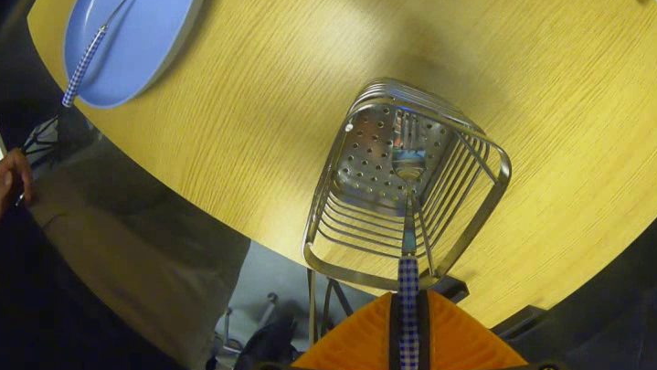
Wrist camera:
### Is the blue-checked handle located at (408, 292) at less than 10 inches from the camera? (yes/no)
Yes.

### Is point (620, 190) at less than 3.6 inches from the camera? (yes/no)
No.

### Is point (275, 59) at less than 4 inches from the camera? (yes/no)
No.

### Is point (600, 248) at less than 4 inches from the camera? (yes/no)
No.

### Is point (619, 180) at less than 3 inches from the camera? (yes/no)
No.

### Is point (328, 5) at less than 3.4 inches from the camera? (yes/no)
No.

